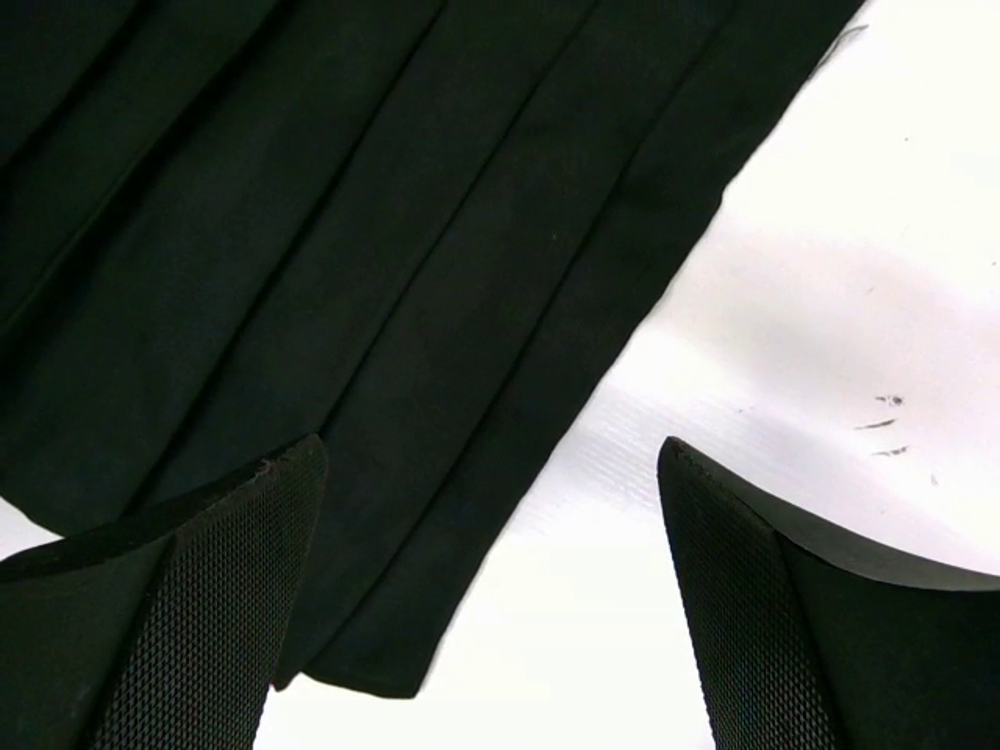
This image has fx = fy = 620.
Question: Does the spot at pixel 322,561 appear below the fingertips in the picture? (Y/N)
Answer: Y.

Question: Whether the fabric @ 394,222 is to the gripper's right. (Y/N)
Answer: N

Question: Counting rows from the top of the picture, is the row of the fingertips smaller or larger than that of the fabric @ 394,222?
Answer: Larger.

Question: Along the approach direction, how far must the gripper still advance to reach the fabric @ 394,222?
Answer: Roughly 4.5 inches.

